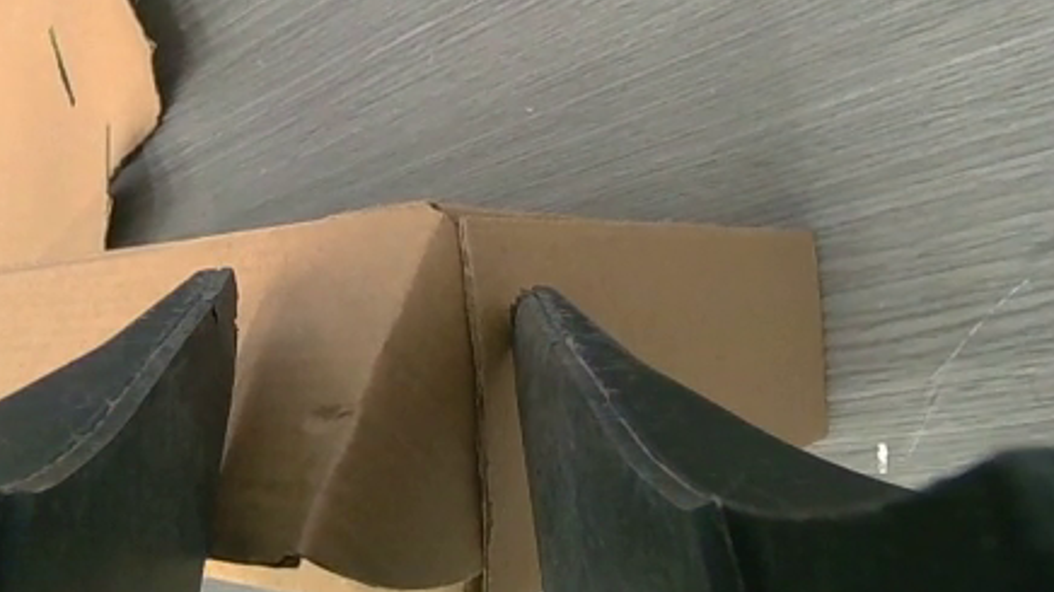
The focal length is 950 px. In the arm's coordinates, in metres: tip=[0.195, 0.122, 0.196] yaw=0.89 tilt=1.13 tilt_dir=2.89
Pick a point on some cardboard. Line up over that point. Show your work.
Cardboard: at (373, 472)
Spot straight below the gripper: (373, 306)
Offset right in the image ~ 0.014 m
Offset up in the image ~ -0.022 m
Image right, in the arm's axes = (cos(yaw), sin(yaw)) = (cos(0.89), sin(0.89)) = (0.629, 0.777)
Image up, in the arm's axes = (-sin(yaw), cos(yaw)) = (-0.777, 0.629)
Move = offset right * image right + offset up * image up = 0.014 * (0.629, 0.777) + (-0.022) * (-0.777, 0.629) = (0.026, -0.003) m
New position = tip + move = (0.195, 0.122) + (0.026, -0.003) = (0.221, 0.119) m
Length of the move = sqrt(0.026**2 + (-0.003)**2) = 0.026 m
Lined up before moving (within 0.02 m)? 0.026 >= 0.02, so no
